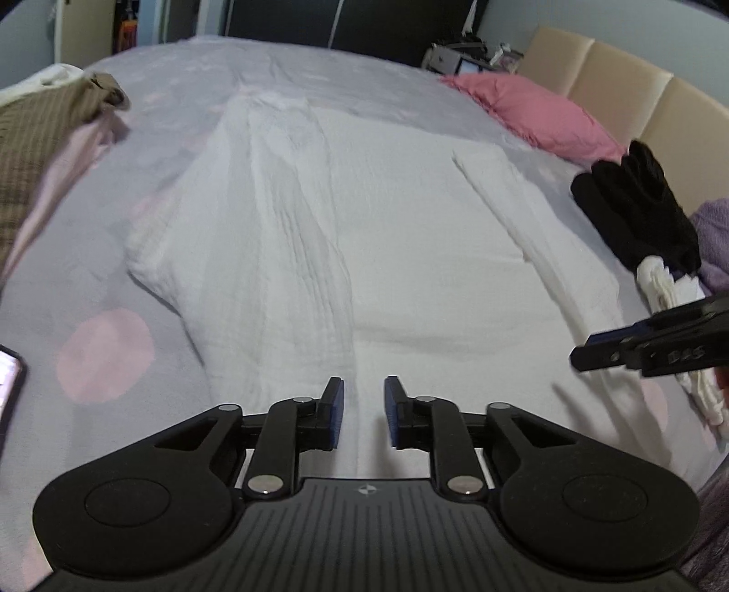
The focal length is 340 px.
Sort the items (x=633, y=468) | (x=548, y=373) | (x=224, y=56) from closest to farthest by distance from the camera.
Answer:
(x=633, y=468), (x=548, y=373), (x=224, y=56)

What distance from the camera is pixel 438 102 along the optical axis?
2.604 feet

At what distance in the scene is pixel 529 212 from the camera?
441mm

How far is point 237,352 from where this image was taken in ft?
0.608

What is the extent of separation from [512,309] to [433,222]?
123 mm

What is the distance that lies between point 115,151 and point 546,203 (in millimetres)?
642

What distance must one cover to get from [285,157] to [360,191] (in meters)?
0.087

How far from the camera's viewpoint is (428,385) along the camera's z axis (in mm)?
209

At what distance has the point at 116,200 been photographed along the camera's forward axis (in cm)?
24.8

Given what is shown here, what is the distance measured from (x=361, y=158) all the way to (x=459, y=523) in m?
0.420

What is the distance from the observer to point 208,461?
0.063 metres

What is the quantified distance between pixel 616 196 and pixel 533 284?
1.162 ft

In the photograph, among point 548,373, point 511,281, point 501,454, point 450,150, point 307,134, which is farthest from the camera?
point 450,150

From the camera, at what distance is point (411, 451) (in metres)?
0.178

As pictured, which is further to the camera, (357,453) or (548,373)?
(548,373)

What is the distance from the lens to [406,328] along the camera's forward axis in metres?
0.231

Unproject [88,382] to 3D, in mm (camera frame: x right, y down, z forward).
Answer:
(-167, 48, 148)

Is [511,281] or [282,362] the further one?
[511,281]

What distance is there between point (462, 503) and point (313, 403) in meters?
0.061

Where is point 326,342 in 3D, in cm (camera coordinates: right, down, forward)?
(-2.4, 2.4, 20.3)

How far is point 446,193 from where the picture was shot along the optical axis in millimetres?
398

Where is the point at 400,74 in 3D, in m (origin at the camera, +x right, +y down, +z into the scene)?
(0.121, -0.813, 1.004)

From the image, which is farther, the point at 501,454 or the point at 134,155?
the point at 134,155
